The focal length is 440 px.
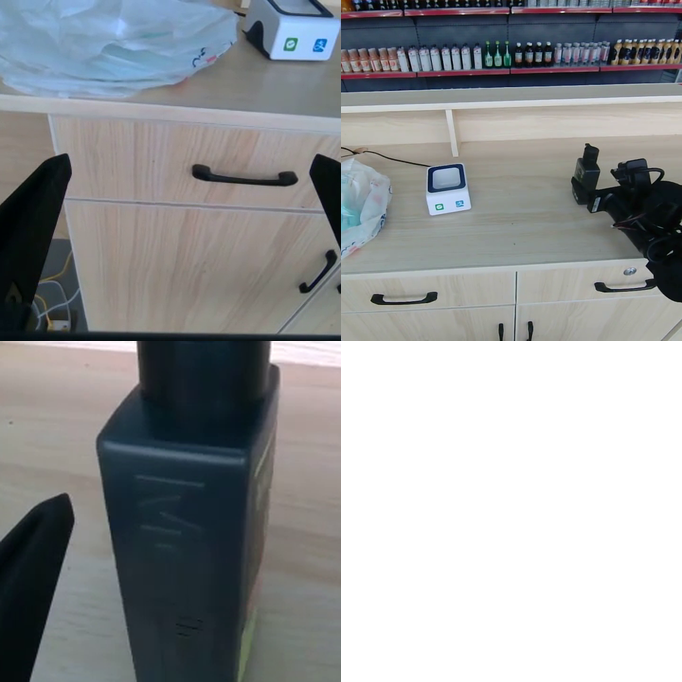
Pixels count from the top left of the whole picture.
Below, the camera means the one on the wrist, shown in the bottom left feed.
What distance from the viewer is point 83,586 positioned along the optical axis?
191 mm

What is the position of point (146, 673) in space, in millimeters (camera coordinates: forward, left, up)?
(142, 7, -52)

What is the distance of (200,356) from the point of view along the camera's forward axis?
0.303 feet

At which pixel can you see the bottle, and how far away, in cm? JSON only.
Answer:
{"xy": [191, 564], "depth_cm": 10.9}

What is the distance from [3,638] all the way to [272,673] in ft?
0.354

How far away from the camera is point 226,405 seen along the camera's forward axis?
9.8 centimetres

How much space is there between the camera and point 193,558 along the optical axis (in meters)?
0.107

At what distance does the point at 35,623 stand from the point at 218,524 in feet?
0.147

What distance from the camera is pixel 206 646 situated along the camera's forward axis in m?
0.127

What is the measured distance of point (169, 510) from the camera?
0.101 m

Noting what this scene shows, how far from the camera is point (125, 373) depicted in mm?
407

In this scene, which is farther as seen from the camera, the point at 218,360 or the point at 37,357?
the point at 37,357

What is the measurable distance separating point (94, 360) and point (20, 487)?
0.214 meters

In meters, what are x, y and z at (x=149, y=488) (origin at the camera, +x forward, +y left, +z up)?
(0.099, 0.004, 0.005)

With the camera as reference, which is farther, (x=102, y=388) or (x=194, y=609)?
(x=102, y=388)

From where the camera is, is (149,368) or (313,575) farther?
(313,575)

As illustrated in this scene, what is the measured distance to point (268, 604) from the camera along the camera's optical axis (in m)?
0.184

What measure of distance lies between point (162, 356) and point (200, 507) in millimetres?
33
